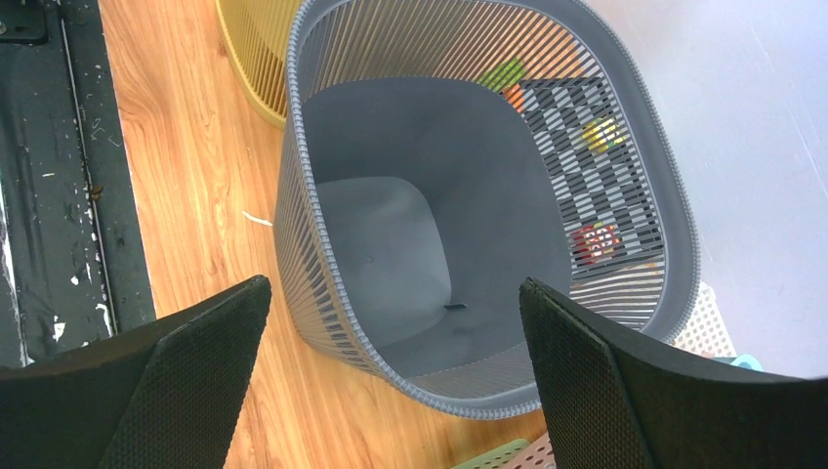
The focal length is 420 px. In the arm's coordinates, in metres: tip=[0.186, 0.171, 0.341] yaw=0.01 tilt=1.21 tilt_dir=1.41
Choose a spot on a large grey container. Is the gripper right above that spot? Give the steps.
Large grey container: at (478, 176)
Where the gripper would land: (274, 338)
Error right in the picture ≈ 0.178 m
Error up in the picture ≈ 0.165 m
Picture right, in the arm's axes = (cos(yaw), sin(yaw)) = (cos(0.01), sin(0.01)) = (1.000, 0.010)
Picture up, in the arm's axes = (-sin(yaw), cos(yaw)) = (-0.010, 1.000)
Move = error right × picture right + error up × picture up = 0.178 × (1.000, 0.010) + 0.165 × (-0.010, 1.000) = (0.176, 0.167) m
Goal = tip + move = (0.186, 0.171) + (0.176, 0.167) = (0.362, 0.338) m
Length of the move = √(0.176² + 0.167²) = 0.243 m
Lined up (within 0.02 m)? 0.243 ≥ 0.02, so no
